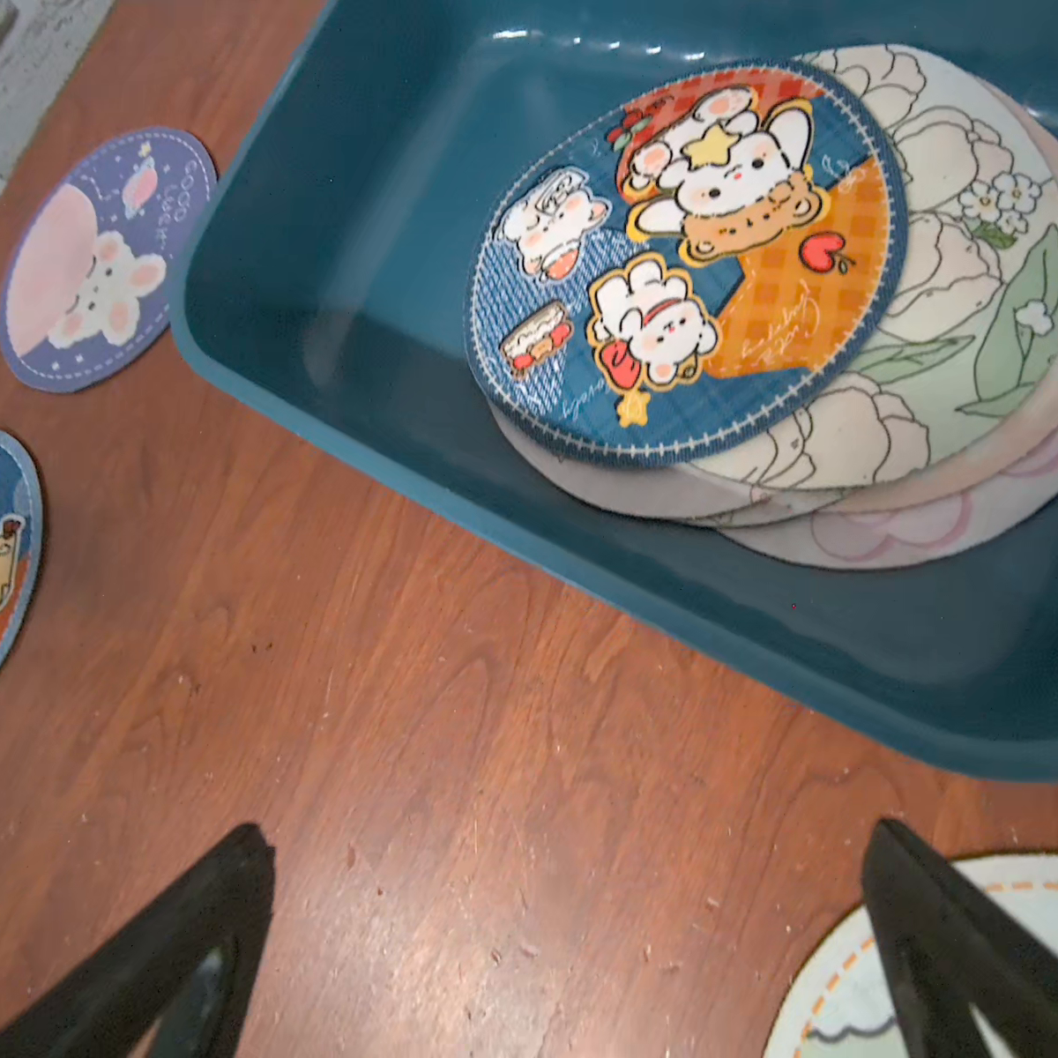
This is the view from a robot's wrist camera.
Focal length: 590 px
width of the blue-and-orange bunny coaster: 0.18 m
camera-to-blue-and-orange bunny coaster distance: 0.23 m
